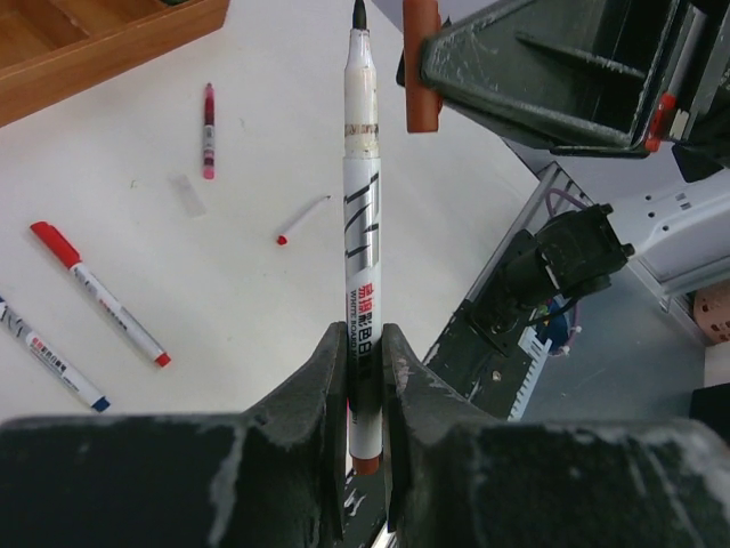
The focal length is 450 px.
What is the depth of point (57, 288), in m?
0.321
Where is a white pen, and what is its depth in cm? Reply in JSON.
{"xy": [361, 164], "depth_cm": 10.7}
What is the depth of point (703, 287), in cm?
77.4
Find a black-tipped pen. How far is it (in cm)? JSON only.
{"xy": [361, 17], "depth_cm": 10.0}
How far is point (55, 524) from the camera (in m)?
0.030
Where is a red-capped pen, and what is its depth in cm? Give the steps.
Location: (54, 240)
Opposite edges: (38, 223), (166, 365)
Size in the image = sqrt((166 - 38)^2 + (365 - 223)^2) = 191 px
Actual size: about 14.0 cm
Depth = focal length * actual size / size in the image = 450 * 14.0 / 191 = 33.0 cm
